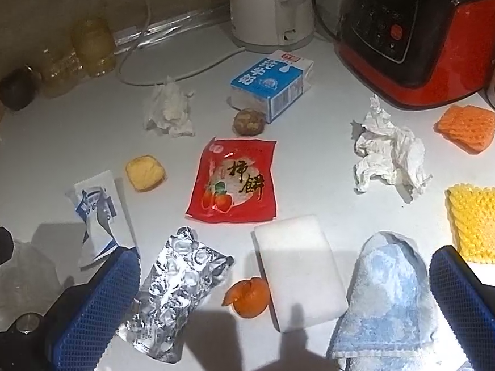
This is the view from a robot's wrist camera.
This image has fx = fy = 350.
Is the red snack wrapper wider than 0.04 m across? Yes
Do you think the white sponge is narrow enough for the gripper fingers if they open to 0.09 m? Yes
For the white sponge to reach the red snack wrapper, which vertical direction in the image does it need to move? Up
